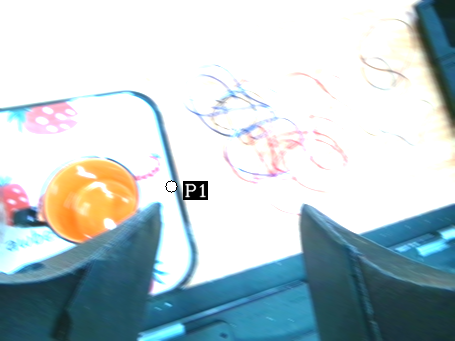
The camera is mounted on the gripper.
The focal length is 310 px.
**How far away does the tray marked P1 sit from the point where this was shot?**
15.7 inches

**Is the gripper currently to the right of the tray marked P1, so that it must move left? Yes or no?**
yes

